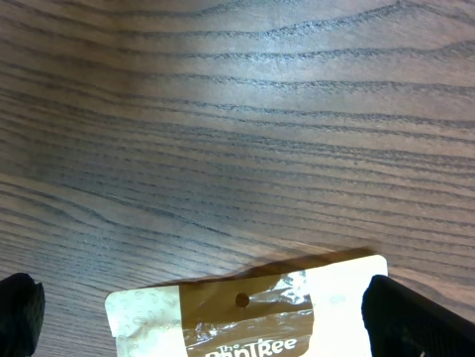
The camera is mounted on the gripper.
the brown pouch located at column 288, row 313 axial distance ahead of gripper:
5.1 cm
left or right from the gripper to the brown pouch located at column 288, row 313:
right
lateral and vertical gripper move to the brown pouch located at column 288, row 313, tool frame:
5.2 cm to the right; 6.7 cm down
